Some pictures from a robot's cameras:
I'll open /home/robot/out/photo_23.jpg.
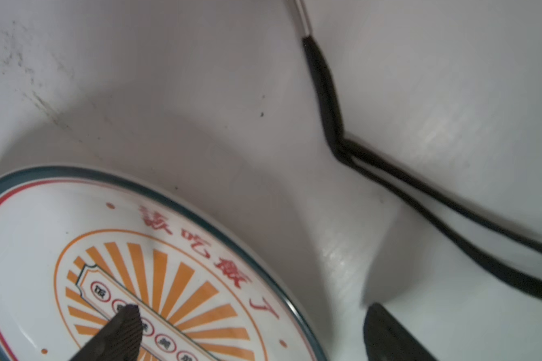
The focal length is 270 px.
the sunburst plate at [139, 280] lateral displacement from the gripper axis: left by 51 millimetres
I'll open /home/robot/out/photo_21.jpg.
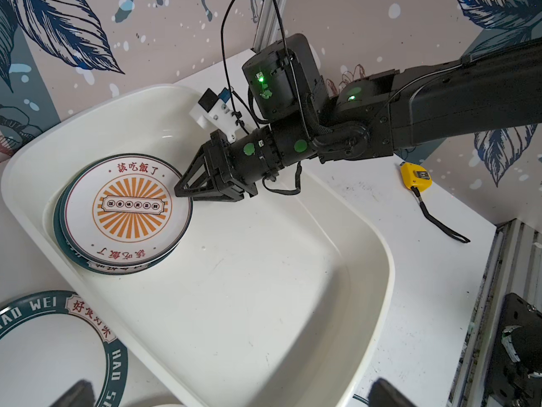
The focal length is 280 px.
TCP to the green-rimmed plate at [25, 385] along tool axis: 139 millimetres
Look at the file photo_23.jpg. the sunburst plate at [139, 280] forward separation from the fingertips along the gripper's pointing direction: 23 millimetres
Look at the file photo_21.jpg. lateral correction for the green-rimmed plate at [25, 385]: left by 222 millimetres
